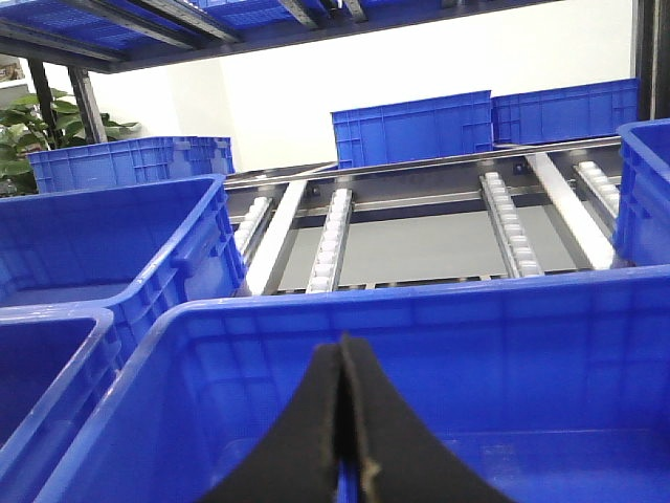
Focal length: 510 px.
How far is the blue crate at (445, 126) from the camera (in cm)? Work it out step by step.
Actual span ≈ 41.9 cm
Opposite edges: (336, 142), (489, 120)
Apparent span = √((489 − 336)² + (142 − 120)²) = 155 px
Depth = focal length × actual span / apparent span = 510 × 41.9 / 155 = 137.9 cm
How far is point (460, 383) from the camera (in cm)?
45.0
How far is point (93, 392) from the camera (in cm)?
41.5
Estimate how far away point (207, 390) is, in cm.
47.8
